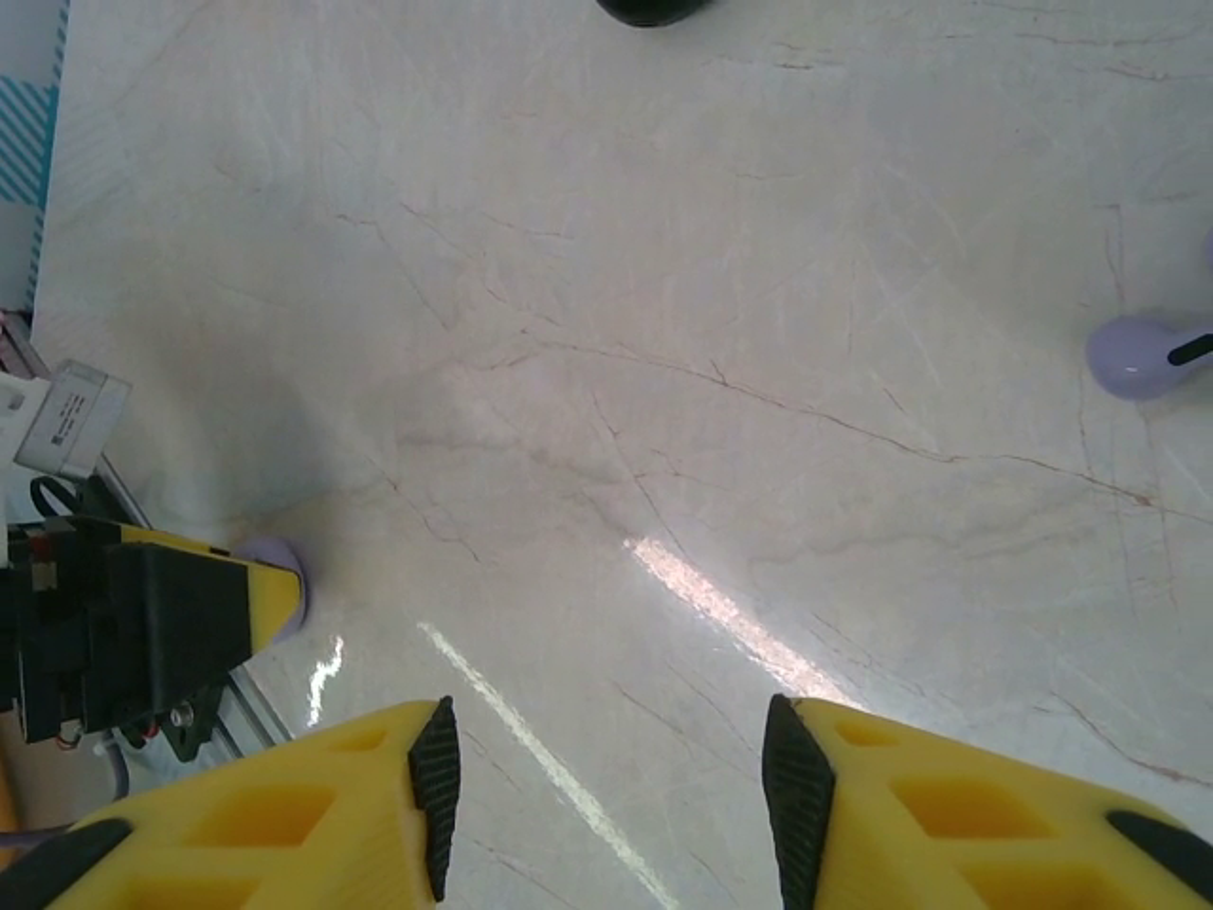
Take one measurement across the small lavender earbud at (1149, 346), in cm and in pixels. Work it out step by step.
Physical size: about 1.5 cm
Endpoints: (1149, 317), (1149, 399)
Size in pixels = 399 - 317 = 82 px
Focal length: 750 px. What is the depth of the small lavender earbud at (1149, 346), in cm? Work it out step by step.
Depth = focal length * physical size / size in pixels = 750 * 1.5 / 82 = 13.7 cm
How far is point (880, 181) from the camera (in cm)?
17.3
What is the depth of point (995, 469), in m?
0.161
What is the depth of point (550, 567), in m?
0.244
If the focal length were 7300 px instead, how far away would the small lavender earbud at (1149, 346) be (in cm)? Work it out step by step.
Depth = focal length * physical size / size in pixels = 7300 * 1.5 / 82 = 133.5 cm
